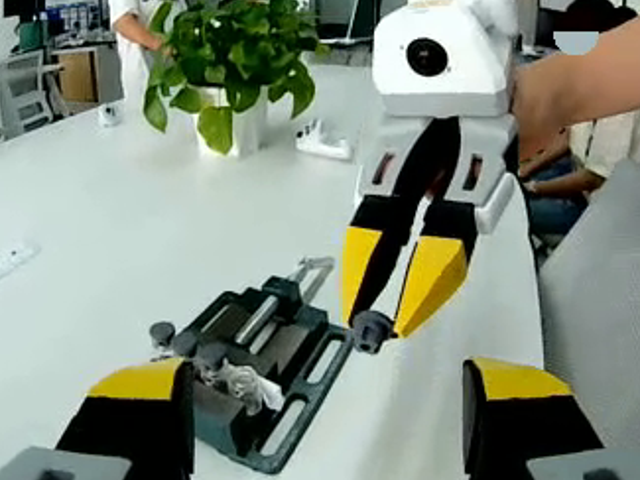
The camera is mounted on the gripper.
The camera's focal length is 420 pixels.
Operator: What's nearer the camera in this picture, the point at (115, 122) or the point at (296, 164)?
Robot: the point at (296, 164)
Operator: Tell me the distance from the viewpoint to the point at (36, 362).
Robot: about 0.303 meters
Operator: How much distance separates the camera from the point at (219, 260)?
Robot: about 0.484 meters
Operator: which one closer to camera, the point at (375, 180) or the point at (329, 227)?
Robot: the point at (375, 180)
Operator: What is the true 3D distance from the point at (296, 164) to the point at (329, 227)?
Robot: about 0.248 meters
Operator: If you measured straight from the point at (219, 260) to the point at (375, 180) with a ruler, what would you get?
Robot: about 0.309 meters
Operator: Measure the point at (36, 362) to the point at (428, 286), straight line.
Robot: about 0.343 meters
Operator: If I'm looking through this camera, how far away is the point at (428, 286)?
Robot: about 0.189 meters
